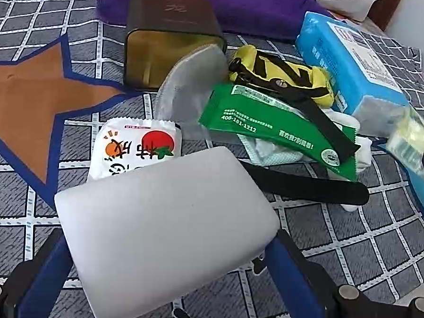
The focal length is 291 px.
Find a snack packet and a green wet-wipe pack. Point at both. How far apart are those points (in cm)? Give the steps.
Snack packet: pixel (137, 148), depth ≈ 19.4 cm
Green wet-wipe pack: pixel (278, 124), depth ≈ 19.9 cm
Difference across the image ≈ 10.2 cm
Depth difference = 19.9 − 19.4 = 0.5 cm
Distance = √(difference across the image² + depth difference²) = √(10.2² + 0.5²) = 10.2 cm
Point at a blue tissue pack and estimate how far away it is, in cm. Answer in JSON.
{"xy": [348, 65], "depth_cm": 24.4}
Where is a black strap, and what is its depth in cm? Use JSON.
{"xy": [310, 192], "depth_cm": 20.0}
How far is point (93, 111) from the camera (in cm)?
22.4
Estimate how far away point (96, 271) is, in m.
0.086
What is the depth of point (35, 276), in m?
0.075
